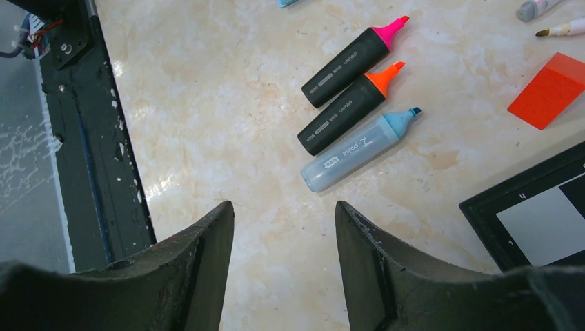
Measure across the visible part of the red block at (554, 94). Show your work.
Actual size ≈ 2.6 cm
Edge pixels: (535, 76), (568, 106)
Size in the image = √((568 − 535)² + (106 − 76)²) = 45 px
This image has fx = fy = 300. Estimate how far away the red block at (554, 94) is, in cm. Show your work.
Depth = focal length × actual size ÷ size in the image = 300 × 2.6 ÷ 45 = 17.3 cm
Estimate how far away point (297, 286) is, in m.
0.246
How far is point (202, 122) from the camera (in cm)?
30.7
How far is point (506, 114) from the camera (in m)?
0.205
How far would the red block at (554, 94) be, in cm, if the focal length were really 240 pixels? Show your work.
Depth = focal length × actual size ÷ size in the image = 240 × 2.6 ÷ 45 = 13.9 cm
